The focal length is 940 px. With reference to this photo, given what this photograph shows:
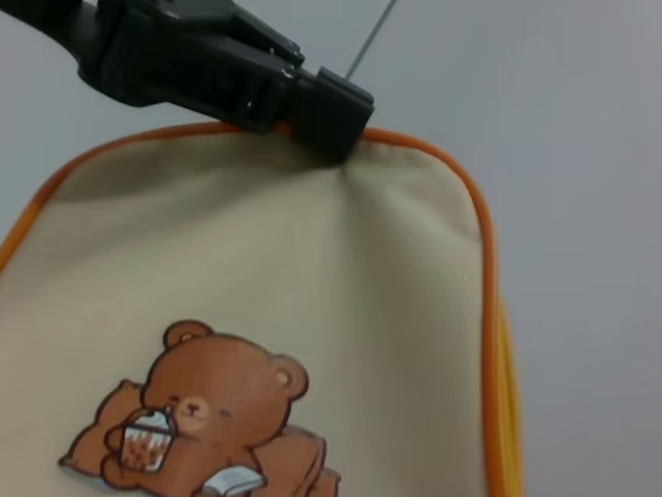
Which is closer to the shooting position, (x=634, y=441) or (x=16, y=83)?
(x=634, y=441)

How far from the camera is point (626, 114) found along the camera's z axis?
1.826 feet

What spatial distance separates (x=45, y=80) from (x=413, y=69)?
0.945 feet

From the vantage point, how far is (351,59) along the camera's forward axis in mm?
624

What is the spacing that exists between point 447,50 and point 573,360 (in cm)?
21.1

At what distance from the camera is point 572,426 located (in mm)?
518

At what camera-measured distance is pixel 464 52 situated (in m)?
0.600

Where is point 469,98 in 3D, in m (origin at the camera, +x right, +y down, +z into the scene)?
(0.085, -0.092, 0.590)

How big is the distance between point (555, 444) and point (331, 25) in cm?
30.7

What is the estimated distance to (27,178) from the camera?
0.693m

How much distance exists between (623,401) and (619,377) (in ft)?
0.042

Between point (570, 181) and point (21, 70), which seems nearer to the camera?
point (570, 181)

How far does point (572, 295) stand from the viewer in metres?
0.537

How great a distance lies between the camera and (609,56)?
0.569 metres

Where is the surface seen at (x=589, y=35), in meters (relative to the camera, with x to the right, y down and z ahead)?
(0.153, -0.126, 0.577)

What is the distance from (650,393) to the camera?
511 millimetres

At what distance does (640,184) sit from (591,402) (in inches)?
4.99

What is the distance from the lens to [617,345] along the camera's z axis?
20.58 inches

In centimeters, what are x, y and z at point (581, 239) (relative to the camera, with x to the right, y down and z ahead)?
(14.3, -0.5, 54.4)

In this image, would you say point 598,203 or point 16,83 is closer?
point 598,203

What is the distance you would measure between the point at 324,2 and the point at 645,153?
23.4 centimetres
